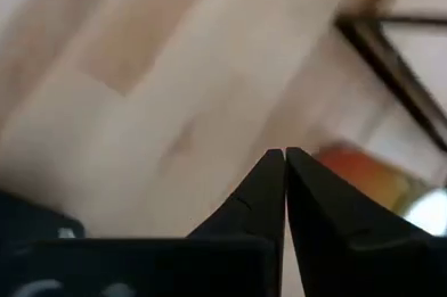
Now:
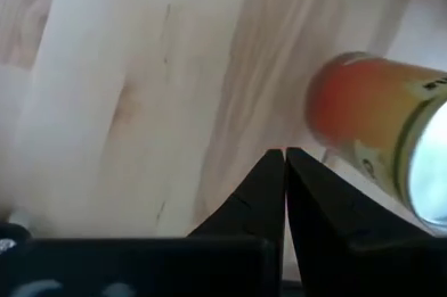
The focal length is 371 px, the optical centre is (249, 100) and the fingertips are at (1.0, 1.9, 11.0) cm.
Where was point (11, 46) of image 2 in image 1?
[119, 75]
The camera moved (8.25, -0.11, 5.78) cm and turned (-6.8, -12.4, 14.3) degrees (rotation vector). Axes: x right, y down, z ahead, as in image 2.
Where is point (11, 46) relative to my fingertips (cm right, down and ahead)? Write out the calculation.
Match in image 1: (119, 75)
Lens distortion: small
Corrected for the turn = (119, 75) rotated by (6.8, 12.4, -14.3) degrees = (195, 55)
Shift in x = 195 - 11 = 184 px
Pixels from centre = 195 - 249 = -54 px
Depth = (focal length × move right - pixels from centre × move ahead) / shift = (371 × 8.25 - (-54) × 5.78) / 184 = (3060.75 - (-312.12)) / 184 = 3372.87 / 184 = 18.3 cm
Right of the camera ≈ -11.9 cm
Down from the camera ≈ -2.7 cm
From the fingertips = (right, down, depth) - fingertips = (-11.9, -2.7, 18.3) - (1.0, 1.9, 11.0) = (-12.9, -4.6, 7.3) cm
Between the fingers? no
